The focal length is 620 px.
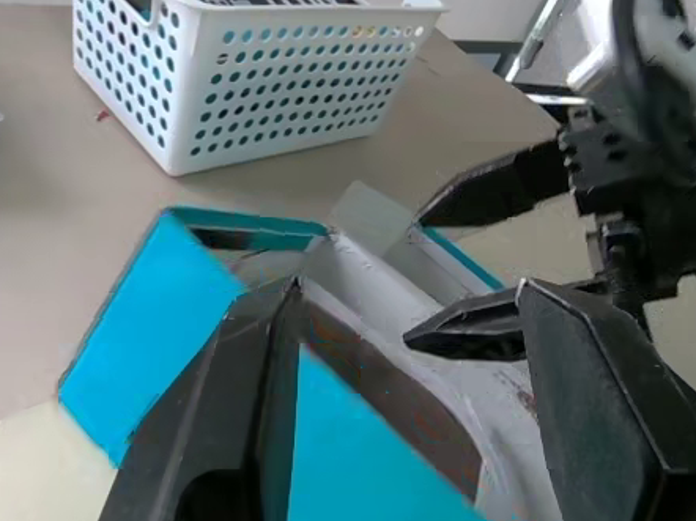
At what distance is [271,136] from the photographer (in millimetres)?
493

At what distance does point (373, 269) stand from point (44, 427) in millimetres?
171

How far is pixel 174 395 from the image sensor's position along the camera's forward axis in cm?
7.1

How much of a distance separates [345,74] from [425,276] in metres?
0.219

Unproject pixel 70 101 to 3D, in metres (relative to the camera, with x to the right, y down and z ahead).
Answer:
(-0.213, -0.122, 0.479)

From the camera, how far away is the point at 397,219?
1.099 ft

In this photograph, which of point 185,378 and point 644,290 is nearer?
point 185,378

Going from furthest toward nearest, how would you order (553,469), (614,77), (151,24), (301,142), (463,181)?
1. (301,142)
2. (151,24)
3. (463,181)
4. (614,77)
5. (553,469)

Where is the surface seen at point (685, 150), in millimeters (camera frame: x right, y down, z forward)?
(103, -34, 187)

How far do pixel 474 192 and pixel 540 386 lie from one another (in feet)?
0.604

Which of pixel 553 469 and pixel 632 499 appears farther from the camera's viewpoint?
pixel 553 469

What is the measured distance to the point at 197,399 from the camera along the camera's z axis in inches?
2.72

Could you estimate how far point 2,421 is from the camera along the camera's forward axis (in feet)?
0.927

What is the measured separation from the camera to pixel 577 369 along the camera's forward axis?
0.079 m

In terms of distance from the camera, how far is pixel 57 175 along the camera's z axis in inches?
16.33

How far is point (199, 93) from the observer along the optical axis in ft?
1.319

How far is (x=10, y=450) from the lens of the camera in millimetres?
274

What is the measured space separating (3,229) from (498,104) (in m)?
0.584

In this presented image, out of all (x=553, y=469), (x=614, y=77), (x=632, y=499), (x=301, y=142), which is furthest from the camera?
(x=301, y=142)

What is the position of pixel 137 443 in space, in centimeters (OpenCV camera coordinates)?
(-2.3, 2.0, 6.7)

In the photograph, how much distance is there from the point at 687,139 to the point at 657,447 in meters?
0.157

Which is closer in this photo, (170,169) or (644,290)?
(644,290)
